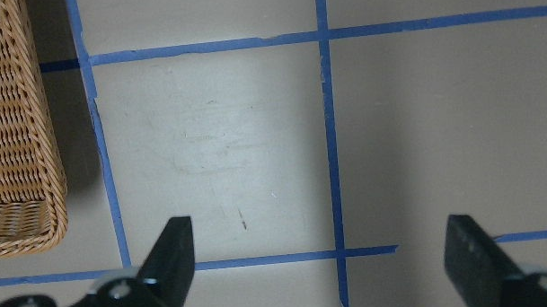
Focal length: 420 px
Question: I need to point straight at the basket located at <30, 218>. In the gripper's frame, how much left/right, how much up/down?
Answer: 10.7 inches to the left, then 4.2 inches down

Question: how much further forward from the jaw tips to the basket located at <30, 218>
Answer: Roughly 9.2 inches

